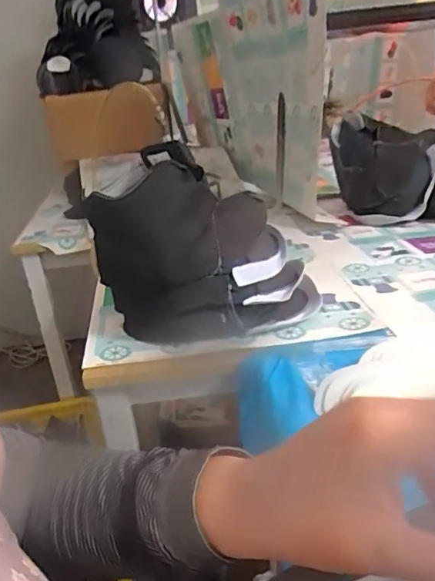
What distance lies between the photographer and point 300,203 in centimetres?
110.6

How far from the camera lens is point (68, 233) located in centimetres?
116.8

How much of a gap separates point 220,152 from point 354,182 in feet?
1.473

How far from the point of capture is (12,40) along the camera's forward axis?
1.740m

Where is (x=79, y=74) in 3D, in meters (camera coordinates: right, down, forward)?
(-0.344, -0.520, 1.360)

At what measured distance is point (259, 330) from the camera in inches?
26.76

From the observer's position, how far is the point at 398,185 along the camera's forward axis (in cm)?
108.1

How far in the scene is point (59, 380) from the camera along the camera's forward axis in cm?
132.9

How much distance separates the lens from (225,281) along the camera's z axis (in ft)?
2.194

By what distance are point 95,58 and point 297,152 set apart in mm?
589

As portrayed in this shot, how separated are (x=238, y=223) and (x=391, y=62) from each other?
1.801 meters

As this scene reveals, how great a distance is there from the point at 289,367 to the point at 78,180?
3.299 ft

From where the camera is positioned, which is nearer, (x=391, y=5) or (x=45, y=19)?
(x=45, y=19)

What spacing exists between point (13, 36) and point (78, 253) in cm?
98.9

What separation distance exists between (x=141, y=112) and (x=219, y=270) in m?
0.764

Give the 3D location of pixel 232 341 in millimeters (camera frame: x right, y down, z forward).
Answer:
(18, 69, 667)

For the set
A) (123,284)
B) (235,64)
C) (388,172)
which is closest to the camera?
(123,284)

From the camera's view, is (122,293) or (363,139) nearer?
(122,293)

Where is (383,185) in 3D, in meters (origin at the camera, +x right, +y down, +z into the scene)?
(0.319, -0.195, 1.068)

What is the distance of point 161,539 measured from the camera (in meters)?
0.258

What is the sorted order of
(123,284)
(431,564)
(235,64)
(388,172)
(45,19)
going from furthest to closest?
1. (45,19)
2. (235,64)
3. (388,172)
4. (123,284)
5. (431,564)

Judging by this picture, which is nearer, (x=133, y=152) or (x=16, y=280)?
(x=133, y=152)

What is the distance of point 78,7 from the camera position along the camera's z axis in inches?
53.19
